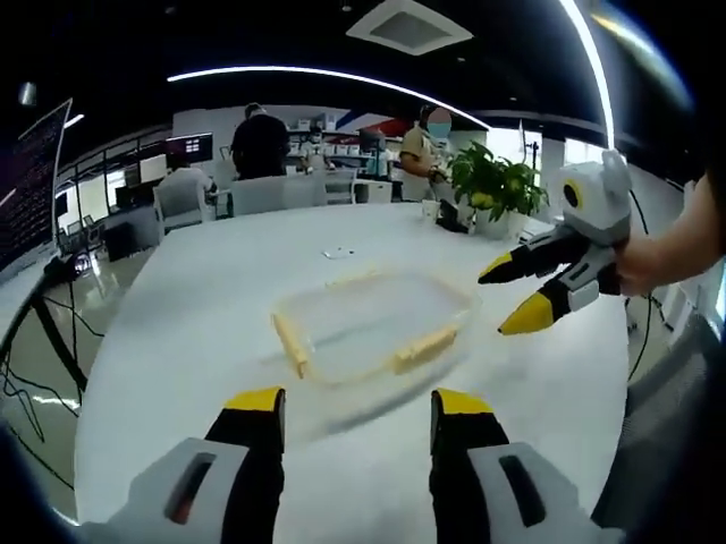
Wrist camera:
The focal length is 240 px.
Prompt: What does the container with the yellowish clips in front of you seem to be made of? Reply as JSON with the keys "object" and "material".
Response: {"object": "container with yellowish clips", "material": "clear plastic or glass"}

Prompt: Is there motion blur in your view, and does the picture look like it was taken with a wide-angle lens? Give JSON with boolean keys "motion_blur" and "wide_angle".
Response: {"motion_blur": true, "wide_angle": true}

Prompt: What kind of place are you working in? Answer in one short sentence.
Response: I'm in what looks like an office or lab, with people, chairs and shelves in the background.

Prompt: Estimate the camera's range to the potted plant at (495,187). (Unit: centimeters)
Response: 65.2

